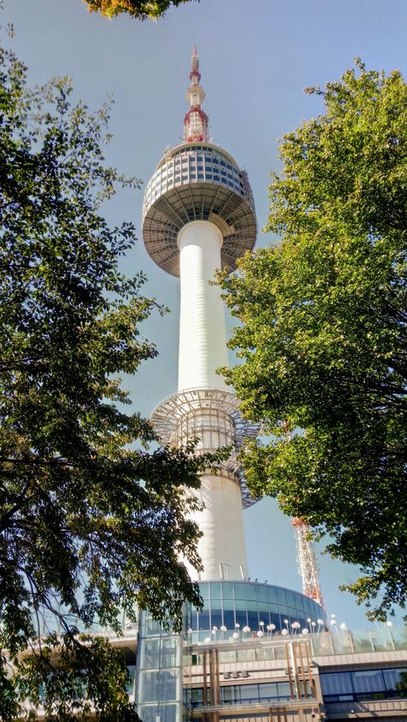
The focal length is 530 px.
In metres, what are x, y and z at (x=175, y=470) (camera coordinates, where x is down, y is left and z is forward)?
(2.77, 0.71, 13.35)

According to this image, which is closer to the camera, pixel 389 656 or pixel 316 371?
pixel 316 371

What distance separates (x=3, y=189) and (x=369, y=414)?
1097 cm

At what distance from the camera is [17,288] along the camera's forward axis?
1226cm

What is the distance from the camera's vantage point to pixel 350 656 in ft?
83.6

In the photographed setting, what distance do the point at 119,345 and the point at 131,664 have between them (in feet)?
87.2

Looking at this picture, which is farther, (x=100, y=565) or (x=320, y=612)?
(x=320, y=612)

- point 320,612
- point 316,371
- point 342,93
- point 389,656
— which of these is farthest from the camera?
point 320,612

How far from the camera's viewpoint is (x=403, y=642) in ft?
82.8

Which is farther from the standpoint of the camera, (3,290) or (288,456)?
(288,456)

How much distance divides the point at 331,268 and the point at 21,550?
11.8 m

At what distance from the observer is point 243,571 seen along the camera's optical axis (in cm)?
4225

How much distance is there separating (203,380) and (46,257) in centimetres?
3973

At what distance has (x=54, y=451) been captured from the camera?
13.9 metres

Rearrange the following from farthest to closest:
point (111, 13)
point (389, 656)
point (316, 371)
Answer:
1. point (389, 656)
2. point (316, 371)
3. point (111, 13)

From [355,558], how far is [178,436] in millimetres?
34875

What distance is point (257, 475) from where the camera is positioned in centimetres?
1777

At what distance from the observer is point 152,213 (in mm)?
68312

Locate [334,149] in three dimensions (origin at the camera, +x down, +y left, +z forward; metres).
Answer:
(-6.68, -4.13, 16.67)

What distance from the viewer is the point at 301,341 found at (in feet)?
47.8

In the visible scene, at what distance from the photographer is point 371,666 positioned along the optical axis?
987 inches

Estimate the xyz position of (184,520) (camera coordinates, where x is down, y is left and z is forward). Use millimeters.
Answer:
(4520, 545, 14906)

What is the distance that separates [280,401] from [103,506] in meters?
5.69
